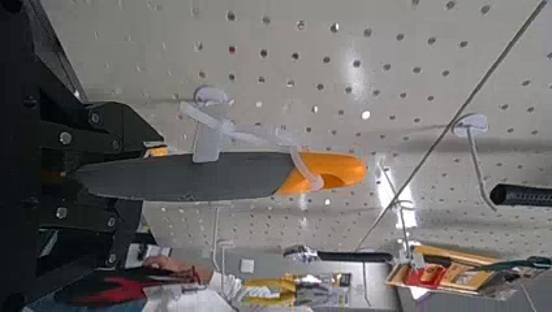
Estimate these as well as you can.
Does the spot at pixel (320, 59) or the spot at pixel (412, 207) sit farther from the camera?
A: the spot at pixel (320, 59)
B: the spot at pixel (412, 207)
Answer:
B
is the spot at pixel (165, 221) behind the spot at pixel (234, 82) depth-wise
A: No
B: Yes
Answer:
B
closer one? the white hook at (208, 96) / the spot at pixel (510, 151)
A: the white hook at (208, 96)
B: the spot at pixel (510, 151)
Answer:
A
What depth would a depth sensor at the camera report for the spot at pixel (212, 55)?
A: 10.1 in
B: 4.9 in
Answer:
A
Camera-to-spot at pixel (199, 35) range?
A: 9.6 in
B: 5.4 in
C: 1.7 in
D: 3.0 in
Answer:
A
